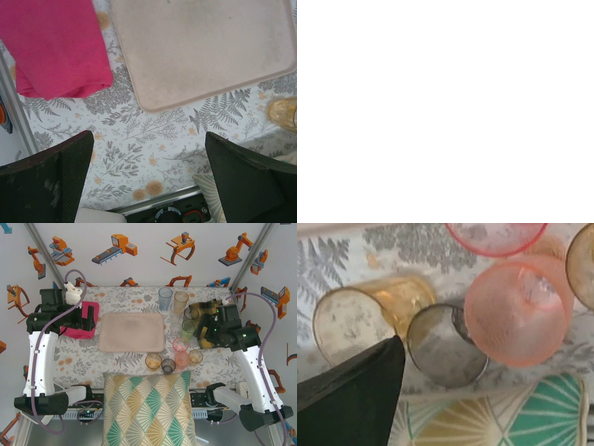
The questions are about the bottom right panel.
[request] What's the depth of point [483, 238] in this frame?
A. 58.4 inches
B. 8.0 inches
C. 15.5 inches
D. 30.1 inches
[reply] C
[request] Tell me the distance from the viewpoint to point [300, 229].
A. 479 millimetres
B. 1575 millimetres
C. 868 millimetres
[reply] A
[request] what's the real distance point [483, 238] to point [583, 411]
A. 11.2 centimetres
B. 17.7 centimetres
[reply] B
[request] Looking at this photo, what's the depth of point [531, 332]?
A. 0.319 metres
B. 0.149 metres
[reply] A
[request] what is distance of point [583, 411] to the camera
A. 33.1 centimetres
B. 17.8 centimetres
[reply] A
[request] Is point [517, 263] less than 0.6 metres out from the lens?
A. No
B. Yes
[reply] B
